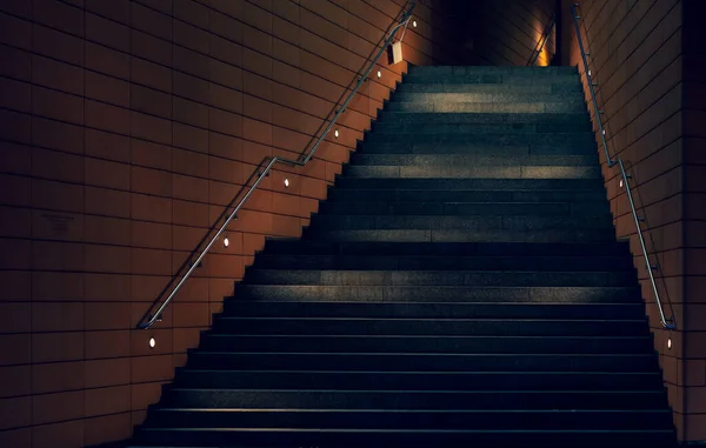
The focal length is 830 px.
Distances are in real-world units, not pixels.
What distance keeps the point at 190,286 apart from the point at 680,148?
3.83 m

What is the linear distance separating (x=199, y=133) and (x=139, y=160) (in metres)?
0.77

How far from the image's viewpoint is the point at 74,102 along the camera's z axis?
5691 mm

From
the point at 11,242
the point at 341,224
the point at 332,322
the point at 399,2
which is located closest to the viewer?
the point at 11,242

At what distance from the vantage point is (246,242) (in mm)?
7391

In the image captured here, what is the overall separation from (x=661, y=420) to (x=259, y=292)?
11.0 ft

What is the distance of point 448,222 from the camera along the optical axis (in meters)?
7.64

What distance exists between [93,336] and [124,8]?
7.86 feet

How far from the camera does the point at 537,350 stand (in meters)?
6.39

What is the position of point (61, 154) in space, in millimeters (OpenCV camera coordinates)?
(-1948, -464, 5566)

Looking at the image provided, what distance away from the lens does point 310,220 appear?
8.15 meters

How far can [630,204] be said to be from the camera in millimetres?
6711

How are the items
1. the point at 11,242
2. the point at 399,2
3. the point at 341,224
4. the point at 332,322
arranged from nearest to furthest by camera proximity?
the point at 11,242, the point at 332,322, the point at 341,224, the point at 399,2

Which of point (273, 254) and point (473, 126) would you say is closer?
point (273, 254)

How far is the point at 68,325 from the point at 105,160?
119cm

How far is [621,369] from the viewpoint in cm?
620

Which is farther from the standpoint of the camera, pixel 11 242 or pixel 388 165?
pixel 388 165

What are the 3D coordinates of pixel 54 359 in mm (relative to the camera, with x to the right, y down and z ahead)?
(-1961, 890, 5473)

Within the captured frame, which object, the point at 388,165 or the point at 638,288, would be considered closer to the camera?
the point at 638,288

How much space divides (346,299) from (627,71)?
3125mm

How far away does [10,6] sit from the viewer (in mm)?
5211

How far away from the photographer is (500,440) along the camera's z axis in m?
5.61

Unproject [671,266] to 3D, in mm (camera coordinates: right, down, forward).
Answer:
(2272, 302, 5941)
